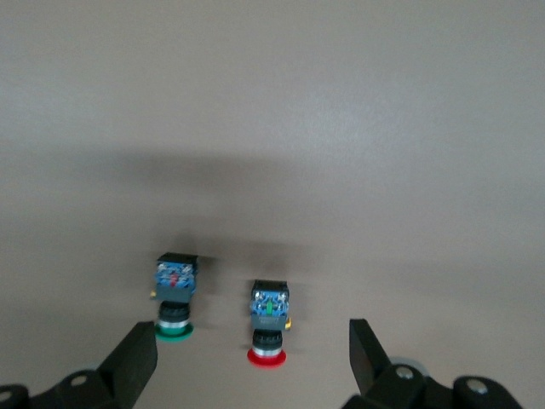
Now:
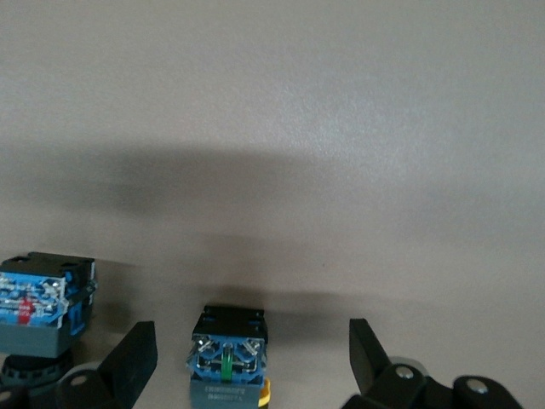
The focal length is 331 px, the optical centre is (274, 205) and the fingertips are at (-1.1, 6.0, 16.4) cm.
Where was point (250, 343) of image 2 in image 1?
[281, 295]
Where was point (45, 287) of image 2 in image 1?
[183, 269]
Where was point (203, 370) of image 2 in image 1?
[258, 309]
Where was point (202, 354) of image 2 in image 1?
[257, 301]
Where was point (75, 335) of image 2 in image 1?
[192, 293]
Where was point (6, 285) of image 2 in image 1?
[165, 267]
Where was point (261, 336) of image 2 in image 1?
[286, 292]
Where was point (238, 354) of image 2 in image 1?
[275, 301]
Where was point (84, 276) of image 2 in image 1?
[195, 264]
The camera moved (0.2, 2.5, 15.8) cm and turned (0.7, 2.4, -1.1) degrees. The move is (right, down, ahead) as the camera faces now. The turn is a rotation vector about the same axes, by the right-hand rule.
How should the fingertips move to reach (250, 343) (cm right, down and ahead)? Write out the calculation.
Same point in image 1: (281, 295)
Lens distortion: small
With the camera's turn undone = (281, 295) rotated by (-0.7, -2.4, 1.1) degrees = (265, 299)
Disparity in y = 299 - 343 = -44 px
Pixels from centre = 299 - 205 = 94 px
Depth = (focal length · move down - pixels from centre · move ahead) / disparity = (331 · 2.5 - 94 · 15.8) / (-44) = (827.5 - 1485.2) / (-44) = -657.7 / (-44) = 14.9 cm
Right of the camera = (x - centre x) · depth / focal length = (250 - 274) · 14.9 / 331 = -1.1 cm
Down from the camera = (y - centre y) · depth / focal length = (343 - 205) · 14.9 / 331 = 6.2 cm
From the fingertips = (right, down, depth) - fingertips = (-1.1, 6.2, 14.9) - (-1.1, 6.0, 16.4) = (0.0, 0.2, -1.5) cm
Would closing now pinch that exact spot? yes
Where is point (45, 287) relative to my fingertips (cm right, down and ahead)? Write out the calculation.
Same point in image 1: (183, 269)
Lens distortion: small
With the camera's turn undone = (183, 269) rotated by (-0.7, -2.4, 1.1) degrees = (166, 272)
Disparity in x = 166 - 45 = 121 px
Pixels from centre = 166 - 274 = -108 px
Depth = (focal length · move right - pixels from centre · move ahead) / disparity = (331 · 0.2 - (-108) · 15.8) / 121 = (66.2 - (-1706.4)) / 121 = 1772.6 / 121 = 14.6 cm
Right of the camera = (x - centre x) · depth / focal length = (45 - 274) · 14.6 / 331 = -10.1 cm
Down from the camera = (y - centre y) · depth / focal length = (287 - 205) · 14.6 / 331 = 3.6 cm
From the fingertips = (right, down, depth) - fingertips = (-10.1, 3.6, 14.6) - (-1.1, 6.0, 16.4) = (-9.0, -2.4, -1.8) cm
Would closing now pinch that exact spot? no
